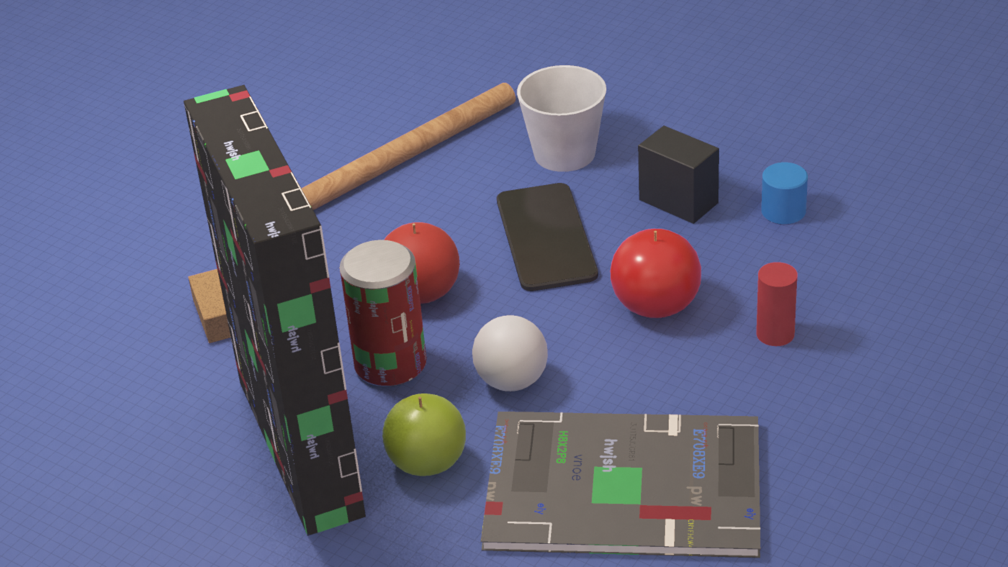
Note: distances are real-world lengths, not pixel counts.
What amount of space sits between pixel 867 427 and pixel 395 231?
46.8 centimetres

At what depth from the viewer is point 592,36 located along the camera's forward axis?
2.140m

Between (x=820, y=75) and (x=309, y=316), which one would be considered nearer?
(x=309, y=316)

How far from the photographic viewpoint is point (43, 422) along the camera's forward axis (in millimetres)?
1702

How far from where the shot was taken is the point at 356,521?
158.5 cm

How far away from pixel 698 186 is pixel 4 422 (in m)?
0.684

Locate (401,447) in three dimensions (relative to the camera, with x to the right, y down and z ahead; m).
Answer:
(-0.085, 0.136, 1.584)

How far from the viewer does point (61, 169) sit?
78.81 inches

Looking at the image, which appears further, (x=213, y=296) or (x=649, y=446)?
(x=213, y=296)

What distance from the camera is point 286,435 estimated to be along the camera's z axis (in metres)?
1.519

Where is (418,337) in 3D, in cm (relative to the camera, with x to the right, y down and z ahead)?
(-7.6, 4.8, 169.2)

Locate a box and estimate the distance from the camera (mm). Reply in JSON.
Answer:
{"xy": [278, 306], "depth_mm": 1421}

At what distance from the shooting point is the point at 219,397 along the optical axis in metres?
1.713

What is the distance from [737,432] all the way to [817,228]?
0.307 m

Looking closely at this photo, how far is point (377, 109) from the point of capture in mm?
2054

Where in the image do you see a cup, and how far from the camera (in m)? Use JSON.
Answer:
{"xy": [562, 115], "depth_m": 1.885}

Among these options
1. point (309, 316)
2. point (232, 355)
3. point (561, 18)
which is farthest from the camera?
point (561, 18)

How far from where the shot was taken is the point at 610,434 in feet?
5.350

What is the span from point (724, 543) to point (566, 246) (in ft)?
1.352
